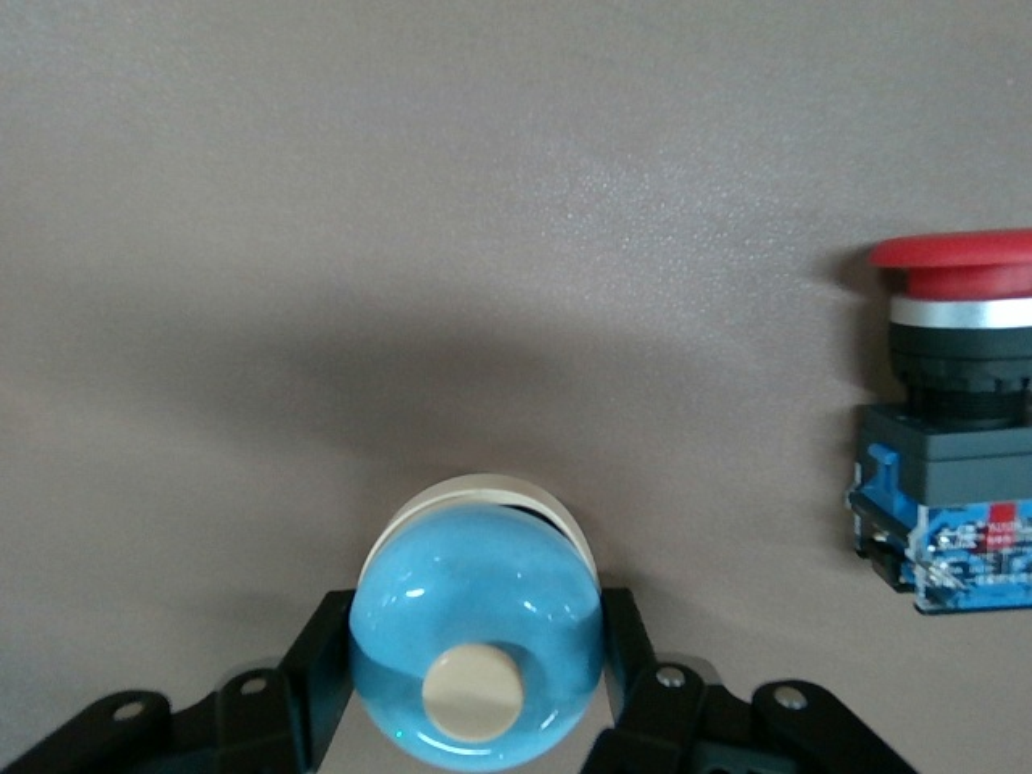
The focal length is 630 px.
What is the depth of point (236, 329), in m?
0.153
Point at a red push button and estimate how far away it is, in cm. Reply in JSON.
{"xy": [950, 429], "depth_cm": 12.3}
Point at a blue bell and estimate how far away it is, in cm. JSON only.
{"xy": [473, 678], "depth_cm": 12.2}
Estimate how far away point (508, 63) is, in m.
0.140
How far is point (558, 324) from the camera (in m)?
0.149
